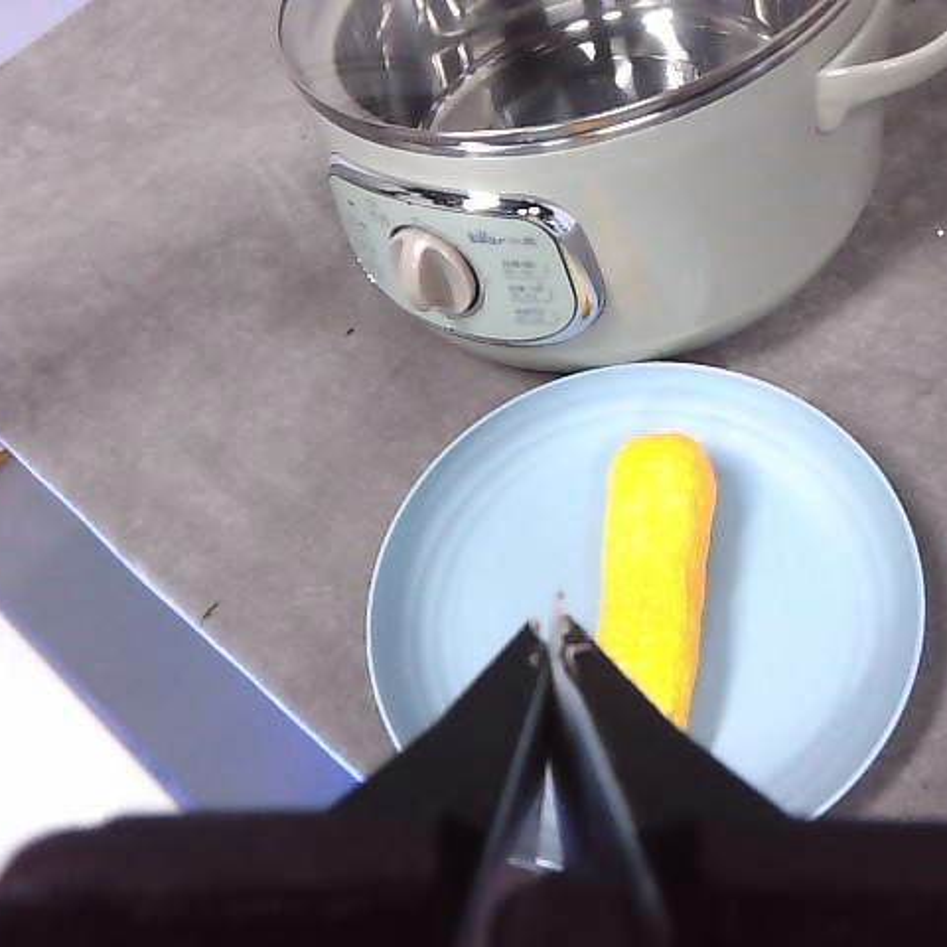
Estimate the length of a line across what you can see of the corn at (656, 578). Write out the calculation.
True size ≈ 3.8 cm
Edges: (601, 573), (705, 583)
Size in pixels = sqrt((705 - 601)^2 + (583 - 573)^2) = 104 px
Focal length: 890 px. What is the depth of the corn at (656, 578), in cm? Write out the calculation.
Depth = focal length * true size / size in pixels = 890 * 3.8 / 104 = 32.5 cm
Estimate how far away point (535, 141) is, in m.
0.298
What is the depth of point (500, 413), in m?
0.380
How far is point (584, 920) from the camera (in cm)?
8.9
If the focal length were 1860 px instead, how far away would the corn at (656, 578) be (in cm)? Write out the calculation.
Depth = focal length * true size / size in pixels = 1860 * 3.8 / 104 = 68.0 cm
